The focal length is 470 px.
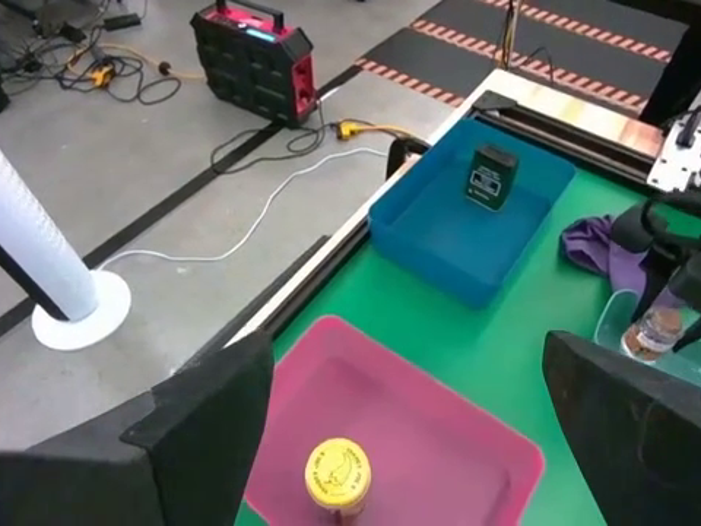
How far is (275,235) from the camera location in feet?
5.892

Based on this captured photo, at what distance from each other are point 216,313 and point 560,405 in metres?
1.581

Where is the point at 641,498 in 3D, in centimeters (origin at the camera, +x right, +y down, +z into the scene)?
(4.6, 3.7, 7.1)

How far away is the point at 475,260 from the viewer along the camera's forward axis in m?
0.621

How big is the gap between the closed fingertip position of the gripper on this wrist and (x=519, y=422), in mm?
443

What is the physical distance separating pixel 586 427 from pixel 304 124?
2.227m

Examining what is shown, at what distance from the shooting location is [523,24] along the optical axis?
109.18 inches

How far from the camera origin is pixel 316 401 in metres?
0.507

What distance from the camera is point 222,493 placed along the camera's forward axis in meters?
0.080

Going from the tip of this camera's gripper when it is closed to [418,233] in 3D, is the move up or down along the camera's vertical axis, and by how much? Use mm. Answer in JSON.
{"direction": "up", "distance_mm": 61}

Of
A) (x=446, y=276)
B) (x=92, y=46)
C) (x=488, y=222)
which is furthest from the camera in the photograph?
(x=92, y=46)

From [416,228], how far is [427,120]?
1.698 meters

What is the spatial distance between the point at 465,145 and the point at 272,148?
4.939ft

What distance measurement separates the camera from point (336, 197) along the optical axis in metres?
1.910

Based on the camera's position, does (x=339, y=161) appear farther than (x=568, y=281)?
Yes

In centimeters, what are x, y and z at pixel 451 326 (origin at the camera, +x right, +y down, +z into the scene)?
(12.2, 7.6, 56.3)

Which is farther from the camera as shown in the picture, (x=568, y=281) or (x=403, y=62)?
(x=403, y=62)

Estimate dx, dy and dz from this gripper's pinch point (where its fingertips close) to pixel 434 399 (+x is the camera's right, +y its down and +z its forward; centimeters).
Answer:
(7.0, 11.6, 35.8)

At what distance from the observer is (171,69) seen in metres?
2.489

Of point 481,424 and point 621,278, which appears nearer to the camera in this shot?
point 481,424

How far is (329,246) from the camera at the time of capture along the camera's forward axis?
2.046 ft

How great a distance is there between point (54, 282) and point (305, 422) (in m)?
1.200

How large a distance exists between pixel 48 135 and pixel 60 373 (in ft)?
4.082

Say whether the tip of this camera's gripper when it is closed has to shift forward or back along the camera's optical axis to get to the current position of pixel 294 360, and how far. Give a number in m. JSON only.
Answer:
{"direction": "forward", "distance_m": 0.379}

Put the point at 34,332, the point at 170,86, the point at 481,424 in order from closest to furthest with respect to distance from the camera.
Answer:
the point at 481,424 < the point at 34,332 < the point at 170,86

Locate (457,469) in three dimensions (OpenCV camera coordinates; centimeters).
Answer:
(10.7, 20.6, 46.3)

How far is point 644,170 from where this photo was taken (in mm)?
711
